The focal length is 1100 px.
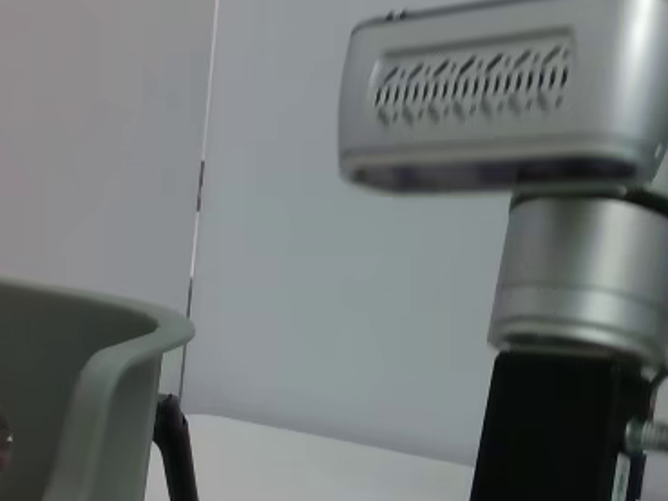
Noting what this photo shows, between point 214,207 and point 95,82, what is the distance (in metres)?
0.138

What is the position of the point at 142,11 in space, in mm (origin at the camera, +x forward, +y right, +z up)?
(901, -153, 191)

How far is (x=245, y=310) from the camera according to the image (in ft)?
3.045

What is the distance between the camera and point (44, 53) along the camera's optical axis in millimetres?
808

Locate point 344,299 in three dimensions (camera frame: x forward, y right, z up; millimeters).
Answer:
(903, 9, -40)

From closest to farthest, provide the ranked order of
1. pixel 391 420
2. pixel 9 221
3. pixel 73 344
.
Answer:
1. pixel 73 344
2. pixel 9 221
3. pixel 391 420

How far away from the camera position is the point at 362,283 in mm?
898

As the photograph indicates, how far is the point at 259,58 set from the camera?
90.2 cm

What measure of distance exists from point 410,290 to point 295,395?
0.441 feet

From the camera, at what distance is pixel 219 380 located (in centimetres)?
94.1

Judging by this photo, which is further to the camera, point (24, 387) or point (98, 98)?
point (98, 98)

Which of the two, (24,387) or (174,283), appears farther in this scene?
(174,283)

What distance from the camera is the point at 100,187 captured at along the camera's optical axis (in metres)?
0.901

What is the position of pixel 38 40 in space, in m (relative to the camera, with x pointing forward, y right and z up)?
(0.799, -0.208, 0.148)

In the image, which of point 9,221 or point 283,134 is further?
point 283,134

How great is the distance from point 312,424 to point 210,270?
15.5 centimetres

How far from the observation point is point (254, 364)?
93.1cm

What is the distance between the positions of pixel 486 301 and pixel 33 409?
1.878ft

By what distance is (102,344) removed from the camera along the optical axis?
1.073 ft

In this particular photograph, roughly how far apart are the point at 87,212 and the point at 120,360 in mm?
656

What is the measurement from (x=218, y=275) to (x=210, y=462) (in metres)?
0.184

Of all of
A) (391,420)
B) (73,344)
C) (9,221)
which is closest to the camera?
(73,344)

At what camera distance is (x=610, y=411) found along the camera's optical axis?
0.313 m
